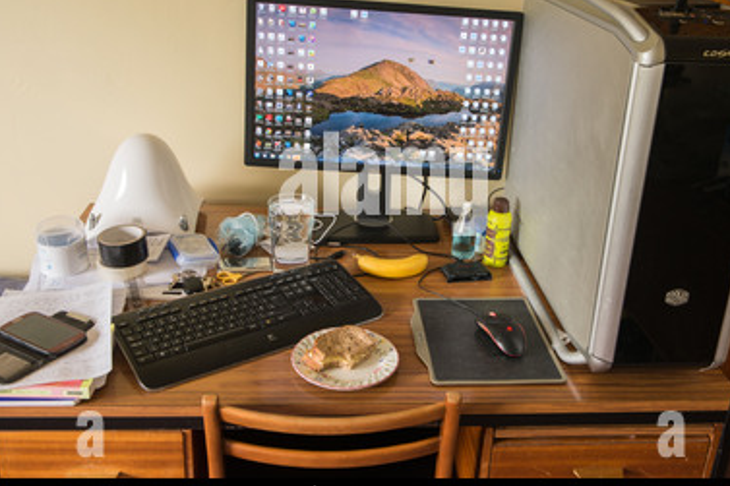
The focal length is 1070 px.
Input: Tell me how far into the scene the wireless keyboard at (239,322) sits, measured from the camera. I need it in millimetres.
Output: Roughly 1792 mm.
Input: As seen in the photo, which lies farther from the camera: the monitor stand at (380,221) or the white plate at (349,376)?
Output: The monitor stand.
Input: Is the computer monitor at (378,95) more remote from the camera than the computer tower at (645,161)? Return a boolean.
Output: True
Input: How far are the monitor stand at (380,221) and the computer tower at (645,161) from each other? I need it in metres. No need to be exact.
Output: Roughly 0.70 m.
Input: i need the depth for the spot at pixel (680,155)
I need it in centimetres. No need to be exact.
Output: Roughly 160 cm.
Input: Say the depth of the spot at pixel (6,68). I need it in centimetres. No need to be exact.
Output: Roughly 217 cm.
